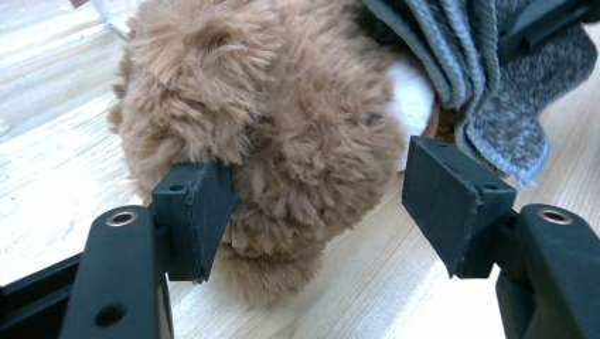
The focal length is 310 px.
Which of the two, point (130, 139) or point (402, 232), is further from the camera?
point (402, 232)
Compute the depth of the brown teddy bear at (261, 119) in camera coordinates. Use centimeters. Roughly is fine.
~10 cm
distance camera point (68, 221)
Use centimeters. Roughly is fine.
~18 cm
Which one is deeper in the image, point (539, 201) or point (221, 212)?
point (539, 201)
Tell me how far into the scene point (471, 37) sits, measured from the camera. Use centimeters. Roughly is fine.
~13 cm
Give me the range from the camera to point (319, 54). Use centimeters. Roughly is fine.
~12 cm
